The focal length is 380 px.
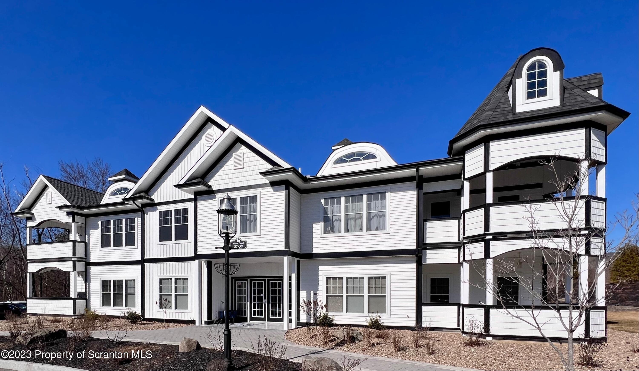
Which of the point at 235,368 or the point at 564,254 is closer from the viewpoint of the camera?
the point at 235,368

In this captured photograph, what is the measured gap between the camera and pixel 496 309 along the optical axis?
37.6ft

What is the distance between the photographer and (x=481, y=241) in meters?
12.0

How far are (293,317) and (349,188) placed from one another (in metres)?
5.39

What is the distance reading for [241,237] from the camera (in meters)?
15.1

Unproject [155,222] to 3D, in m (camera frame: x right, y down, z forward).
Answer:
(-7.75, 1.75, 18.12)

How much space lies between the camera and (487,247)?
1173 centimetres

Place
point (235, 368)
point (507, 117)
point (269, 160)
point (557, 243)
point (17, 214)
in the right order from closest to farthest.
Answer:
point (235, 368) → point (557, 243) → point (507, 117) → point (269, 160) → point (17, 214)

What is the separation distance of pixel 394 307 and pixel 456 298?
2.43 m

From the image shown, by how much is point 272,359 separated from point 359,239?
7180 millimetres

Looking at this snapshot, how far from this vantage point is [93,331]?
46.2ft

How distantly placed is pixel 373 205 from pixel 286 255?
3.85 meters

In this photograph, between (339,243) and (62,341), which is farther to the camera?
(339,243)

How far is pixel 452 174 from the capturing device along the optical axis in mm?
14234

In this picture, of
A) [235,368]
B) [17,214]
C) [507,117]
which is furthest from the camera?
[17,214]

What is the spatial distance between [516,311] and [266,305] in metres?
9.89

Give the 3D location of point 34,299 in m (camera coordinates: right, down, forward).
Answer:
(-15.34, 6.16, 20.62)

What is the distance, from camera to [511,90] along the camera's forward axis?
12453mm

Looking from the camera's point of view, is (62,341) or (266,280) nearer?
(62,341)

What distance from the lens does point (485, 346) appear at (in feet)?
33.8

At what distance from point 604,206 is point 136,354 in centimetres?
1355

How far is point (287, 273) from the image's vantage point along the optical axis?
14258 mm

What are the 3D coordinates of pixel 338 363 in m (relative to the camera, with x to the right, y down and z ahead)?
(0.45, 4.09, 8.77)
